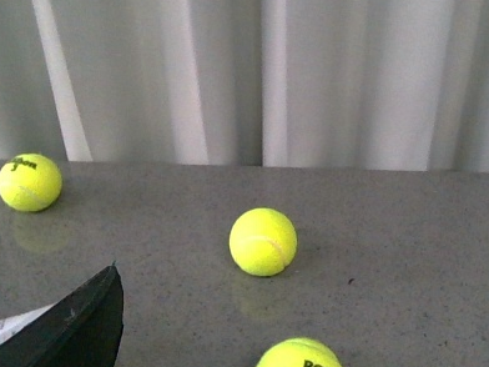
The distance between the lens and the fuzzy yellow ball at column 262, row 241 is 47 centimetres.
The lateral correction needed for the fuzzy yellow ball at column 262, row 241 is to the left.
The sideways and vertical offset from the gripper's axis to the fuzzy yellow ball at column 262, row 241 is 3 centimetres to the left and 22 centimetres down.
